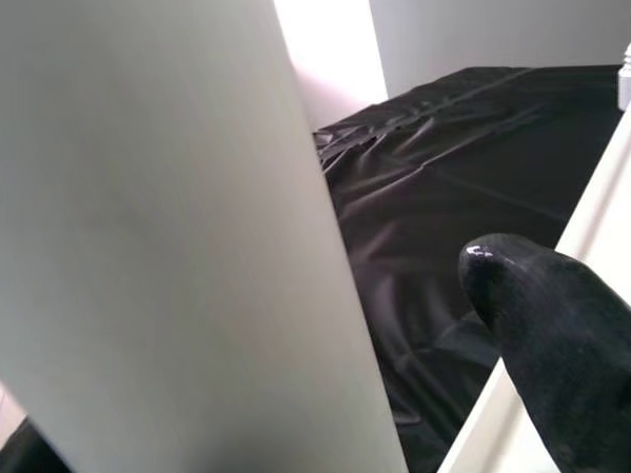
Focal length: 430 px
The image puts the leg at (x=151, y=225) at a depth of 5 centimeters.
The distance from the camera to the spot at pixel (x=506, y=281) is 8 centimeters.
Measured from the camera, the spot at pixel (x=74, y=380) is 6 centimeters away.
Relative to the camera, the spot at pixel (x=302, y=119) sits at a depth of 7 centimeters.
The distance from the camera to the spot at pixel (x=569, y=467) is 7 centimeters.
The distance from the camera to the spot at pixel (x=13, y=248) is 5 centimeters.
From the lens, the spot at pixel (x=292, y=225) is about 6 centimeters away.
